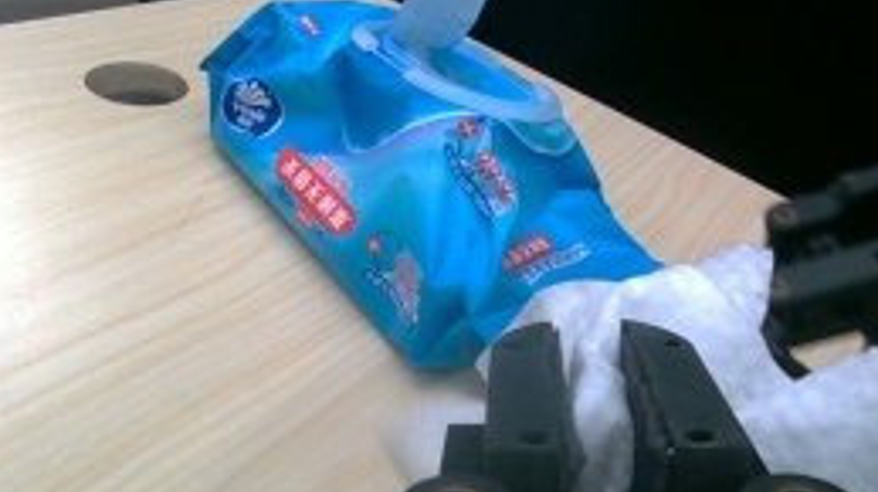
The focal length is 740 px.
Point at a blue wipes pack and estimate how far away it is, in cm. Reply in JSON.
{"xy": [411, 157], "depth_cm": 27.4}
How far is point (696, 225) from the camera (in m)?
0.43
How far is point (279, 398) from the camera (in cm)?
26.0
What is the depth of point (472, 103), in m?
0.28
